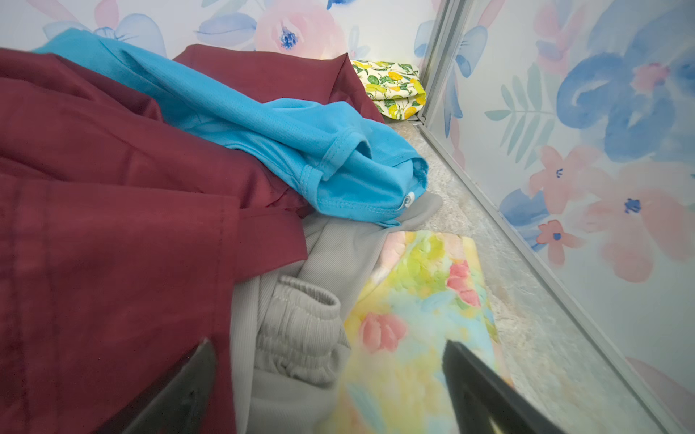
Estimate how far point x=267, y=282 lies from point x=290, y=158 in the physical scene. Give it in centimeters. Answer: 8.2 cm
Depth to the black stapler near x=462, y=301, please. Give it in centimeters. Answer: black stapler not visible
